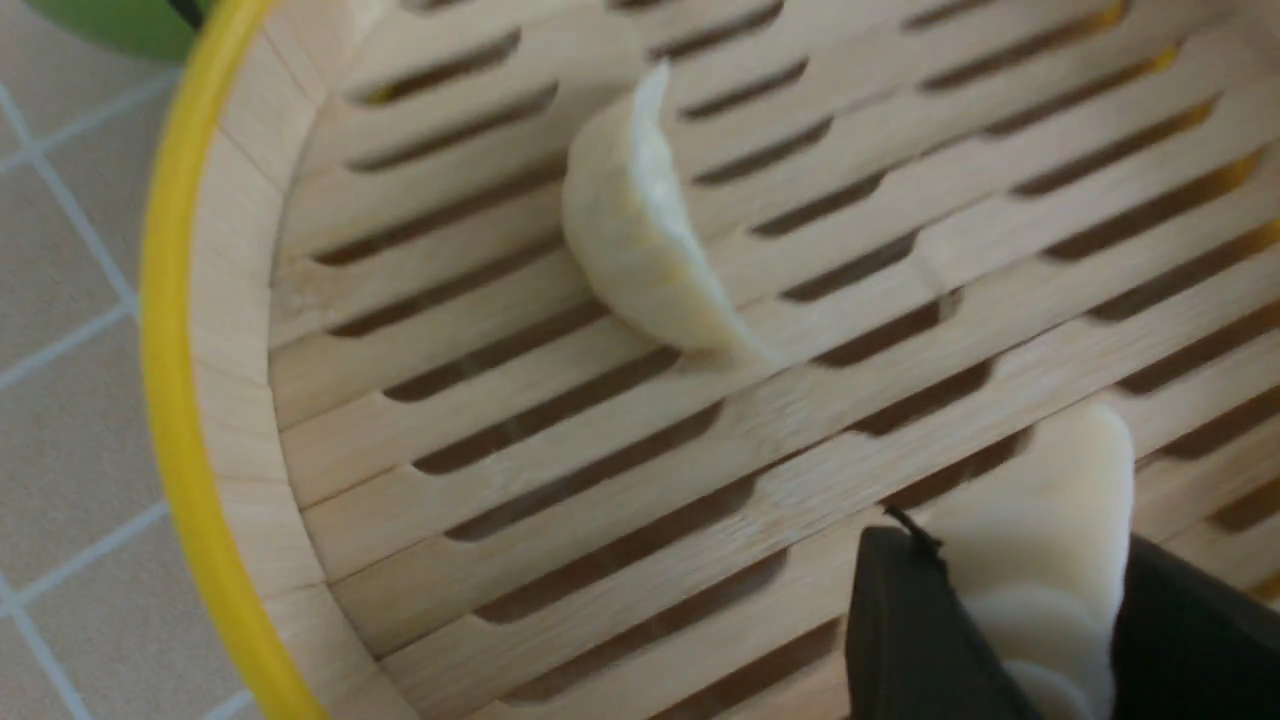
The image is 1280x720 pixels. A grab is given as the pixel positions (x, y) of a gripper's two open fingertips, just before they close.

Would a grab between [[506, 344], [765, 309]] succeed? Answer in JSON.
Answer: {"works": false, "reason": "slips"}

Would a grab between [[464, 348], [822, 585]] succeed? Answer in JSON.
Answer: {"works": false, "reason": "misses"}

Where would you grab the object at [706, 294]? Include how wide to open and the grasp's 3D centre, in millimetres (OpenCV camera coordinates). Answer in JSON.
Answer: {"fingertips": [[501, 230], [734, 183]], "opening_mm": 43, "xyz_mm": [-5, -29, 160]}

